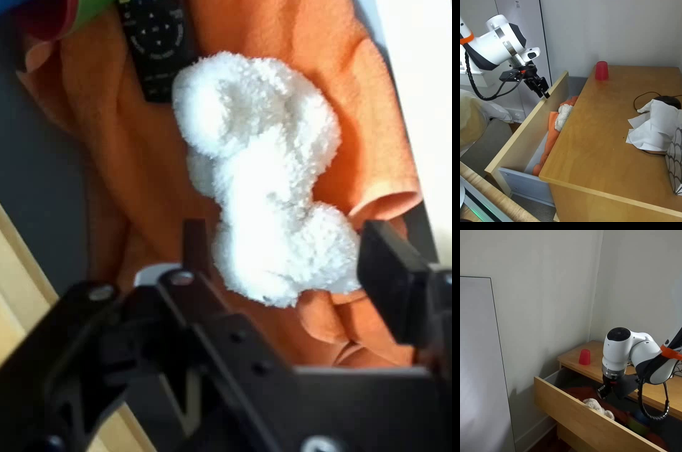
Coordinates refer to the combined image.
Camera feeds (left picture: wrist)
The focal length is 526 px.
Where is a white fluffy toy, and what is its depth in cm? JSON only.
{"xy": [261, 173], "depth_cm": 32.5}
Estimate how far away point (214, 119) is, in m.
0.310
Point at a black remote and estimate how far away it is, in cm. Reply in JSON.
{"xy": [157, 29], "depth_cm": 35.8}
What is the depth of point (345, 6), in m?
0.339
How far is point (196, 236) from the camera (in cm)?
15.3
